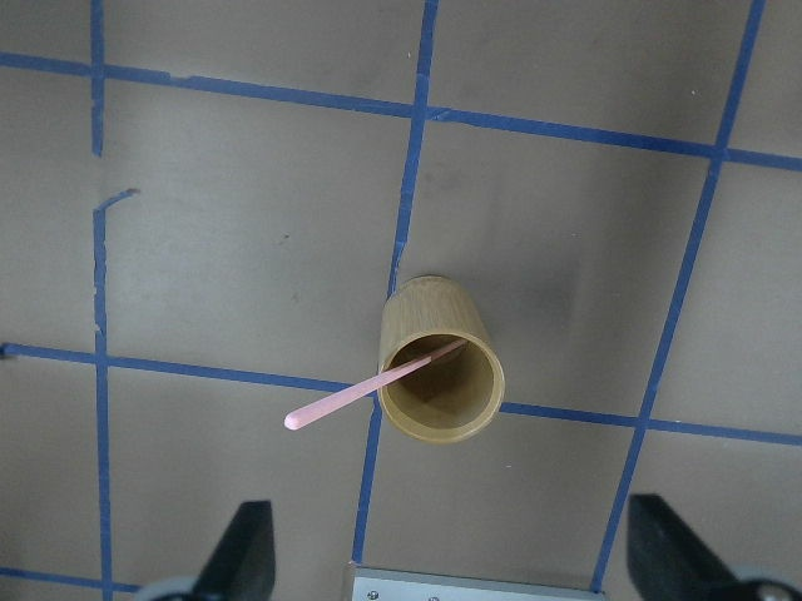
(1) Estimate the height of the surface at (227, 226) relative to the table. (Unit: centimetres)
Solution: 0.0
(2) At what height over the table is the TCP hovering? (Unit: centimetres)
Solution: 33.5
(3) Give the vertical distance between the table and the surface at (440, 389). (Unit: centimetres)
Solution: 6.4
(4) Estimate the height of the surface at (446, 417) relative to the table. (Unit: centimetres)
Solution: 10.7
